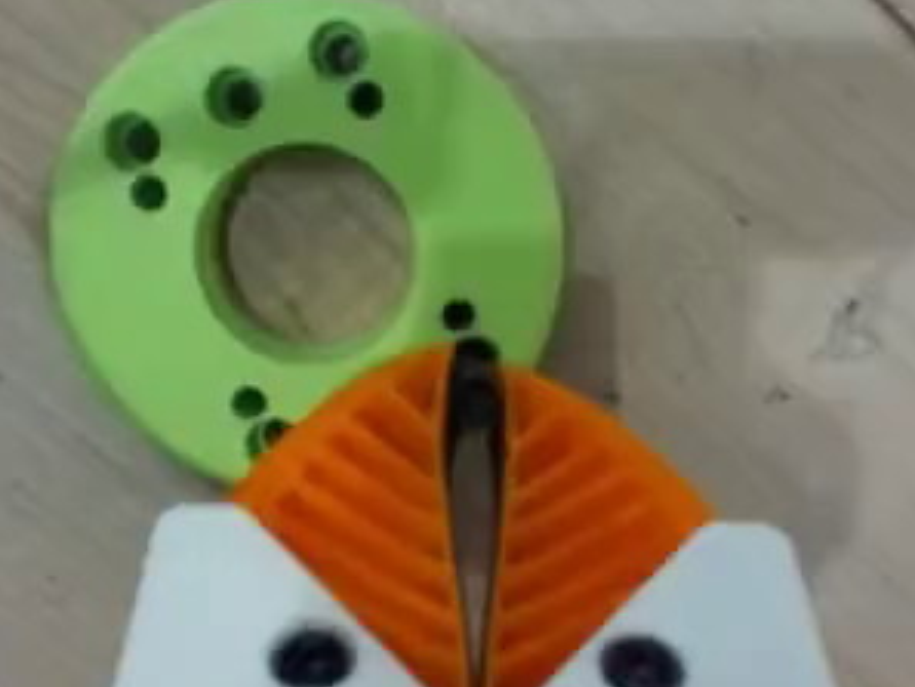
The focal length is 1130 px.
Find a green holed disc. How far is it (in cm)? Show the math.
Position in the image: (284, 69)
Edges: (61, 305), (528, 120)
Apparent size = sqrt((528 - 61)^2 + (305 - 120)^2) = 502 px
True size: about 8.7 cm
Distance from the camera = focal length * true size / apparent size = 1130 * 8.7 / 502 = 19.6 cm
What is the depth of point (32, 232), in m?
0.214
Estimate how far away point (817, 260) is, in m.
0.213
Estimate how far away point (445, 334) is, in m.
0.206
